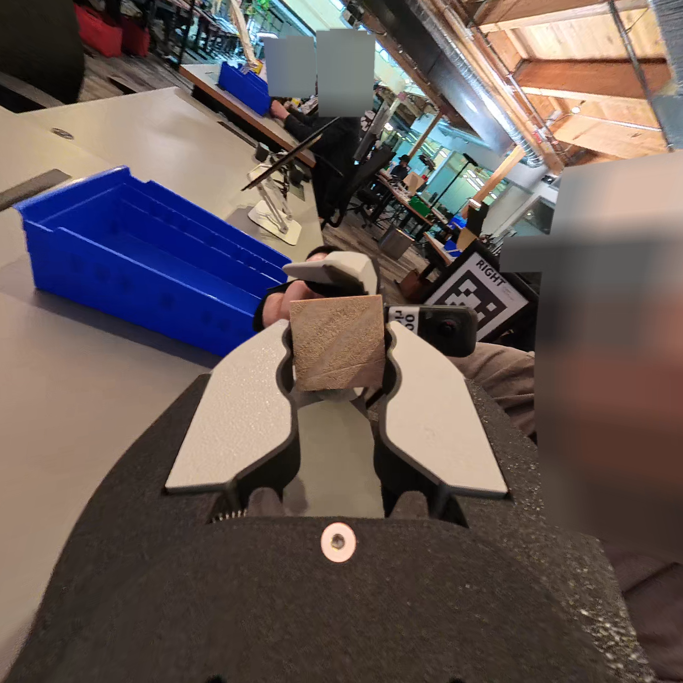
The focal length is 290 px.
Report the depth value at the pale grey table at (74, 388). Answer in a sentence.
The camera's distance to the pale grey table at (74, 388) comes out to 11.3 in.
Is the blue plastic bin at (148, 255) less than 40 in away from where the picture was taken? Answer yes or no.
Yes.
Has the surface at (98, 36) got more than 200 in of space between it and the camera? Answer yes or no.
No.
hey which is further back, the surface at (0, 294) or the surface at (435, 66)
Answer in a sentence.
Of the surface at (0, 294) and the surface at (435, 66), the camera is farther from the surface at (435, 66).
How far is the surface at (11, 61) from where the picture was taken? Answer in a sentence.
Seen from the camera, the surface at (11, 61) lies at a depth of 32.5 in.
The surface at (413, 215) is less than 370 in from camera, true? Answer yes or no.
Yes.
